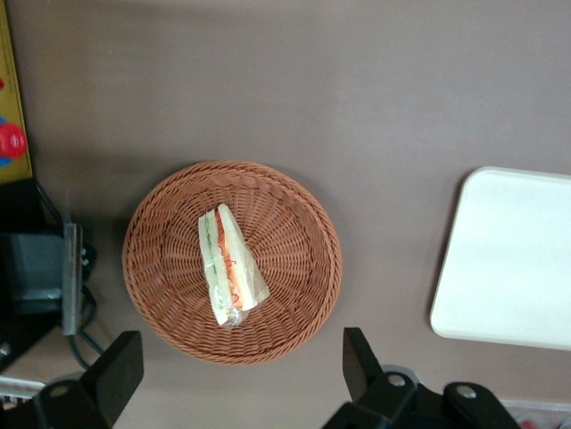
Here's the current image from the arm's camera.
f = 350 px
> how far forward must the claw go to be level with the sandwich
251 millimeters
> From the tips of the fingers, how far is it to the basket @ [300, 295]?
366 millimeters
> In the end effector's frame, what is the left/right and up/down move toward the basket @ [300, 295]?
right 33 millimeters, down 121 millimeters
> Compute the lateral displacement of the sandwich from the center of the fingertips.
left 57 millimeters
